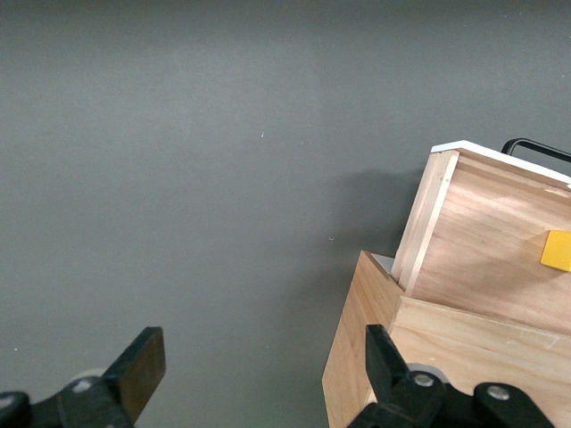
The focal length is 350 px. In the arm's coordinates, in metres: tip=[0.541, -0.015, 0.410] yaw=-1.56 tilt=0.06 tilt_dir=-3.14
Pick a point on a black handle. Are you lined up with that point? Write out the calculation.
Black handle: pixel (526, 143)
Going straight down, the gripper lands at: (282, 217)
Error right in the picture ~ 0.301 m
Error up in the picture ~ 0.109 m
Picture right, in the arm's axes = (cos(yaw), sin(yaw)) = (cos(-1.56), sin(-1.56)) = (0.011, -1.000)
Picture up, in the arm's axes = (-sin(yaw), cos(yaw)) = (1.000, 0.011)
Move = error right * picture right + error up * picture up = 0.301 * (0.011, -1.000) + 0.109 * (1.000, 0.011) = (0.112, -0.300) m
Goal = tip + move = (0.541, -0.015) + (0.112, -0.300) = (0.653, -0.315) m
Length of the move = sqrt(0.112**2 + (-0.300)**2) = 0.320 m
Lined up (within 0.02 m)? 0.320 >= 0.02, so no
